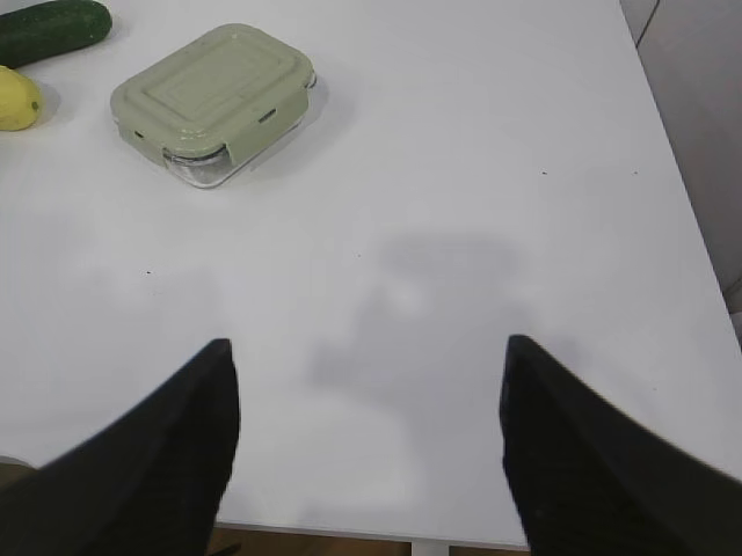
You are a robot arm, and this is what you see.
The lunch box width, in cm? Leave out the unit.

14.6

Please report the distance between the lens and the lunch box. [cm] Leave out the unit.

41.1

